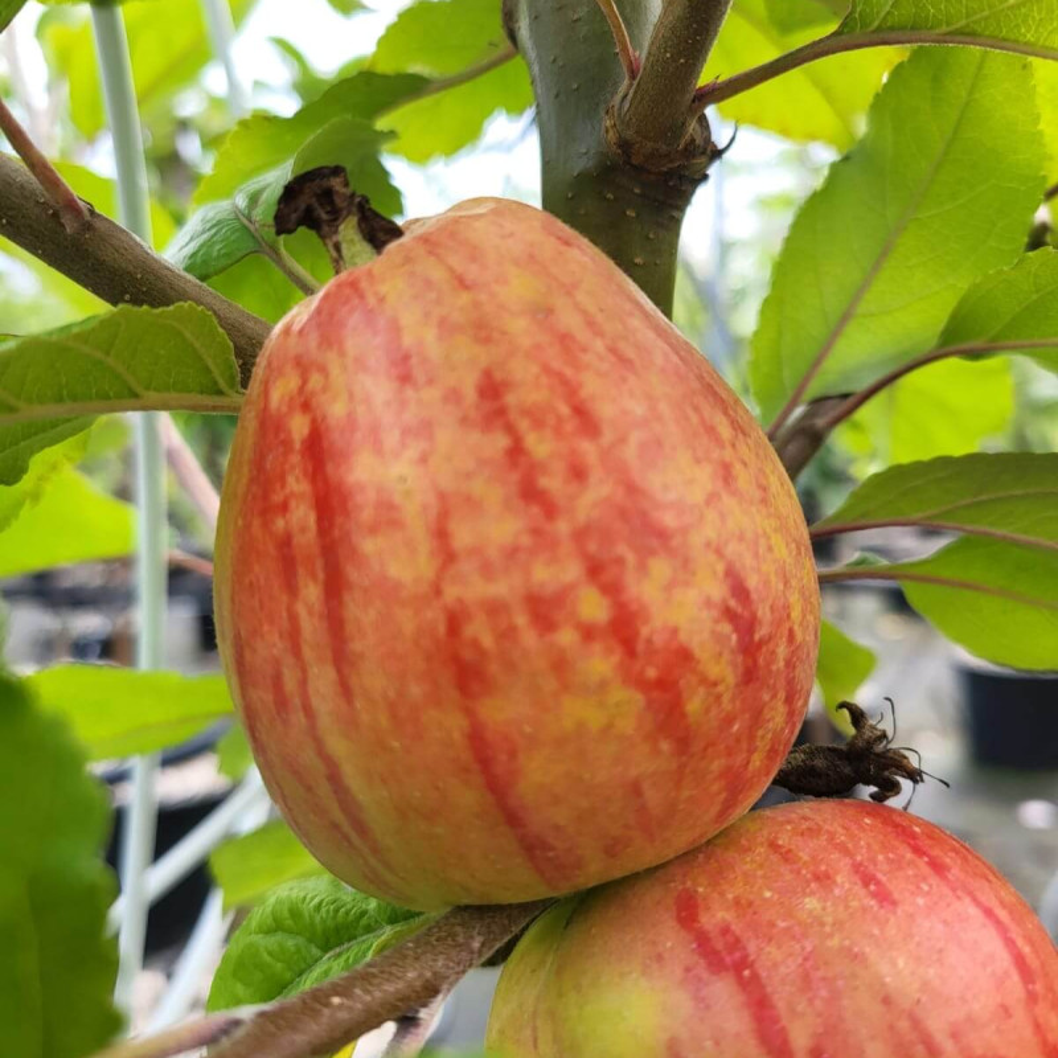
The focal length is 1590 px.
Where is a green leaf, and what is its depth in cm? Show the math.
Location: (901, 225)
Edges: (766, 415), (1020, 61)
Size in the image = √((1020 − 766)² + (415 − 61)²) = 436 px
Physical size ≈ 7.0 cm
Depth = focal length × physical size / size in the image = 1590 × 7.0 / 436 = 25.5 cm
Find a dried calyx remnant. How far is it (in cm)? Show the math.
Location: (851, 763)
Edges: (778, 773), (942, 779)
Size in the image = √((942 − 778)² + (779 − 773)²) = 164 px
Physical size ≈ 2.2 cm
Depth = focal length × physical size / size in the image = 1590 × 2.2 / 164 = 21.3 cm
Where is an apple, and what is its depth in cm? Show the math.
Location: (507, 570)
Edges: (443, 216), (565, 888)
Size in the image = √((565 − 443)² + (888 − 216)²) = 683 px
Physical size ≈ 7.6 cm
Depth = focal length × physical size / size in the image = 1590 × 7.6 / 683 = 17.7 cm
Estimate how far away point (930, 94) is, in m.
0.240
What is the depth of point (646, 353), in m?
0.182
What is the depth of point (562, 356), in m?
0.178
